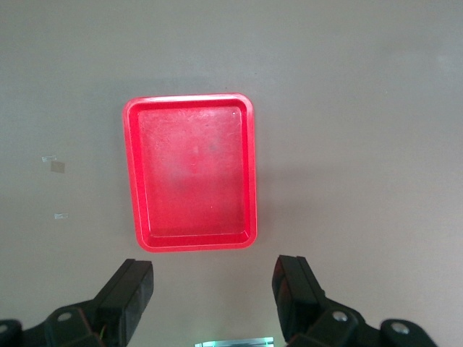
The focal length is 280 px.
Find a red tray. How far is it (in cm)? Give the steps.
Position in the image: (189, 173)
Edges: (187, 96), (194, 250)
Span in pixels = √((194 − 187)² + (250 − 96)²) = 154 px
Physical span ≈ 33.2 cm
Depth = focal length × physical span / span in pixels = 280 × 33.2 / 154 = 60.4 cm
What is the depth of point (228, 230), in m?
0.643
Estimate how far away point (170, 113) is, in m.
0.590
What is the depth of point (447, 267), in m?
0.669
